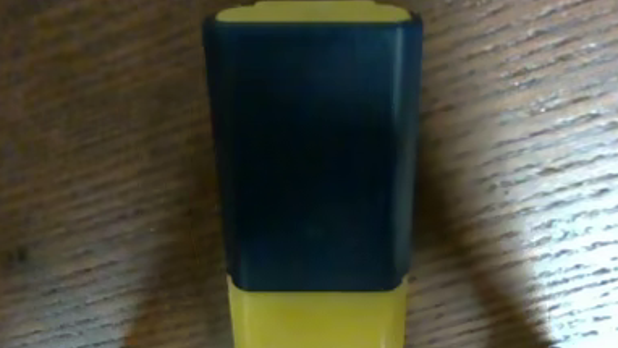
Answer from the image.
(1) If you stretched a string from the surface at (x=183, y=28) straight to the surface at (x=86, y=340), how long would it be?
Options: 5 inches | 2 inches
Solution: 2 inches
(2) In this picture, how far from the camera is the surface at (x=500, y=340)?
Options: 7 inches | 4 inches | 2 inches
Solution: 4 inches
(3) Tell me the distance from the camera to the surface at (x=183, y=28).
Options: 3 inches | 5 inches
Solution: 3 inches
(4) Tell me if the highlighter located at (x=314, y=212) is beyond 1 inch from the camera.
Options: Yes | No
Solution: Yes
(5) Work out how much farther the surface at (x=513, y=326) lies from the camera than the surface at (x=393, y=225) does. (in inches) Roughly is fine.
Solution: 1 inch
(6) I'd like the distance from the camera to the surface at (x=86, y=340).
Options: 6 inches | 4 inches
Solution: 4 inches
